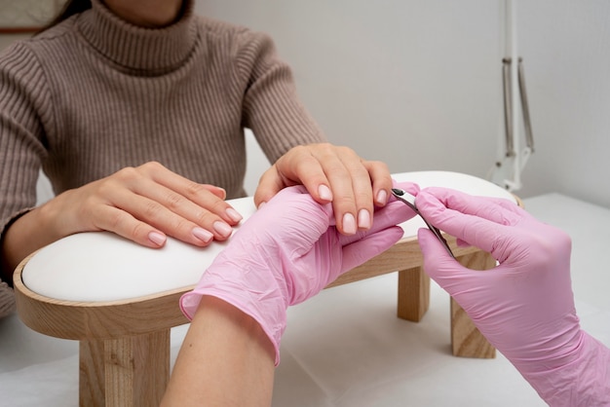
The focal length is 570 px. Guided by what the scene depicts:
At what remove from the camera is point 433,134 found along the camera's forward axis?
1.63 metres

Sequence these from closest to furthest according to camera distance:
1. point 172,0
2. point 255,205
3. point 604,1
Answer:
point 255,205 < point 172,0 < point 604,1

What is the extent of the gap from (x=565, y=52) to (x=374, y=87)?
637 mm

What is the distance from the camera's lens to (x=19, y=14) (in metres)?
2.37

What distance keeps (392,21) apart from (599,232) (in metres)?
0.83

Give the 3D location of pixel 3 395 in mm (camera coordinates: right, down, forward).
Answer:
(-397, 253, 754)

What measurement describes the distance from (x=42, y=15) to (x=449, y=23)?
179 cm

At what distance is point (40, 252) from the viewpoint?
0.62 metres

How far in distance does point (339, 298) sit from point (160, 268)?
0.50 meters

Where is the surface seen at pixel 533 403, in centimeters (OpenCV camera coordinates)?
(29, 25, 73)

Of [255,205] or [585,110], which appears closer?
[255,205]

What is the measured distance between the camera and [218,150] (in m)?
1.14

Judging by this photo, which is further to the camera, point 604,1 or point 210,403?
point 604,1

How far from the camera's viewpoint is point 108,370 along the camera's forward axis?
0.61m

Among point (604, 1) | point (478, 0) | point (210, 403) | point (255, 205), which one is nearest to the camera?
point (210, 403)

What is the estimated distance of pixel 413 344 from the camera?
880 millimetres

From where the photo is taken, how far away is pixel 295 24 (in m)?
2.10

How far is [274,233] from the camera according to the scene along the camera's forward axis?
0.55 m

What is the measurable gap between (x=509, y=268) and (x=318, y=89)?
1644 millimetres

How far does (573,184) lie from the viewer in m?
1.42

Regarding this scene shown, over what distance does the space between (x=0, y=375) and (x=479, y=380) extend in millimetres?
664

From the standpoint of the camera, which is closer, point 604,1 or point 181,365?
point 181,365

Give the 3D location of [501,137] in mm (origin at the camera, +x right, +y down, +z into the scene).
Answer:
(389, -130, 1136)
